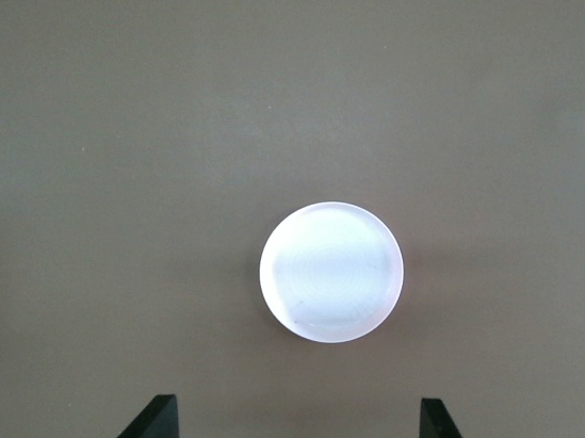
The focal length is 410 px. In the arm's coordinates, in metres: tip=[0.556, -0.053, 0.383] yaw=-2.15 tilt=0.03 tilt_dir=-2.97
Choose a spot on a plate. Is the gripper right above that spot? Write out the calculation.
Plate: at (330, 272)
Going straight down, the gripper lands at: (313, 264)
Offset right in the image: about 0.023 m
Offset up in the image: about -0.011 m
Image right, in the arm's axes = (cos(yaw), sin(yaw)) = (cos(-2.15), sin(-2.15)) = (-0.547, -0.837)
Image up, in the arm's axes = (-sin(yaw), cos(yaw)) = (0.837, -0.547)
Move = offset right * image right + offset up * image up = 0.023 * (-0.547, -0.837) + (-0.011) * (0.837, -0.547) = (-0.022, -0.013) m
Target = tip + move = (0.556, -0.053) + (-0.022, -0.013) = (0.534, -0.066) m
Length of the move = sqrt((-0.022)^2 + (-0.013)^2) = 0.026 m
Lined up (within 0.02 m)? 0.026 >= 0.02, so no
